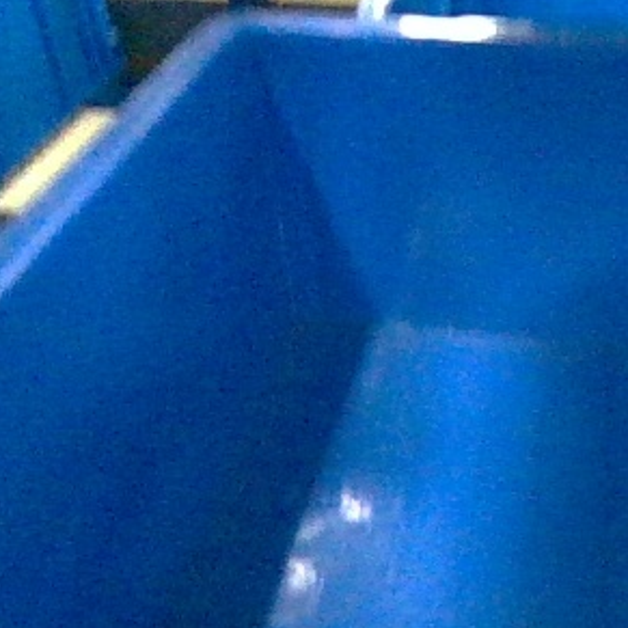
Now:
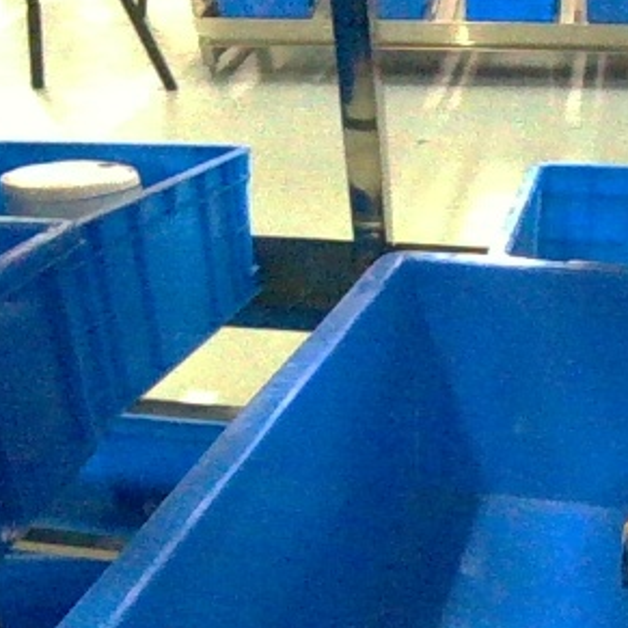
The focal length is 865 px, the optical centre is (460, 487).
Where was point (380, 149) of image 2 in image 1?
out of view
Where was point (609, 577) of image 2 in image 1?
[518, 425]
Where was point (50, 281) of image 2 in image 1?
out of view
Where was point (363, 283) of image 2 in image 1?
[179, 57]
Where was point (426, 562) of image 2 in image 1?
[301, 414]
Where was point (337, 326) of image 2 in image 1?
[131, 126]
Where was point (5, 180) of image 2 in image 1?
out of view
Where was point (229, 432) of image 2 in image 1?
out of view
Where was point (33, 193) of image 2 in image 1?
out of view
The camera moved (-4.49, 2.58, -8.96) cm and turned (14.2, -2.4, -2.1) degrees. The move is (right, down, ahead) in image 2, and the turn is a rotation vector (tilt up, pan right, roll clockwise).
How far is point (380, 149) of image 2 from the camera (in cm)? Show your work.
Match in image 1: out of view, so can't triangulate
Depth ≈ 91.8 cm
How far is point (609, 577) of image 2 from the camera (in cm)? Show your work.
Match in image 1: (518, 425)
Lens distortion: small
Corrected for the turn = (518, 425) rotated by (-14.2, 2.4, 2.1) degrees = (554, 644)
Shift in y = 644 − 577 = 67 px
Pixels from centre = 644 − 487 = 157 px
Depth = (focal length × move down − pixels from centre × move ahead) / shift = (865 × 2.58 − 157 × (-8.96)) / 67 = (2231.7 − (-1406.72)) / 67 = 3638.42 / 67 = 54.3 cm
